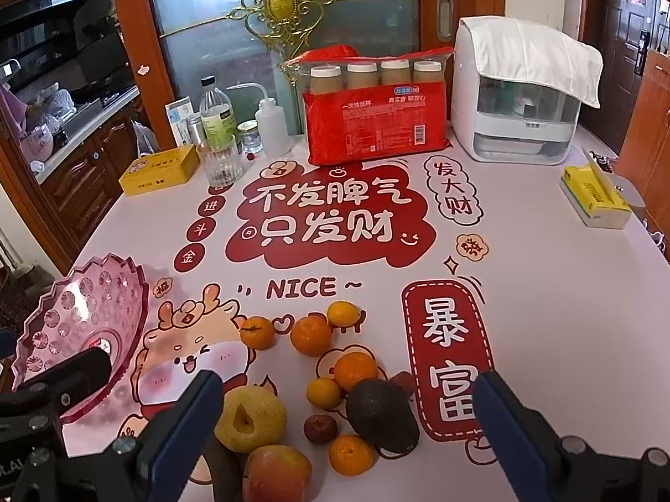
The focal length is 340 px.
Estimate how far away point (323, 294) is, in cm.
43.7
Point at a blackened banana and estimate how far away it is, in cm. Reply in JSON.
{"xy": [226, 480], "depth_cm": 26.6}
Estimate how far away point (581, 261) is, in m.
0.440
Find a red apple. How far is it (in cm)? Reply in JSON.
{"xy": [276, 480], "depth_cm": 23.5}
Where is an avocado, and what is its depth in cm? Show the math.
Pixel: (380, 413)
Endpoints: (350, 425), (413, 411)
Size in pixels = √((413 − 350)² + (425 − 411)²) = 65 px
Actual size ≈ 5.8 cm
Distance from the camera = focal length × actual size ÷ size in pixels = 340 × 5.8 ÷ 65 = 30.3 cm
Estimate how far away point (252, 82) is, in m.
0.688
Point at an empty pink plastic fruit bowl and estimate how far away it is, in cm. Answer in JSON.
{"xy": [82, 319], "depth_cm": 41.1}
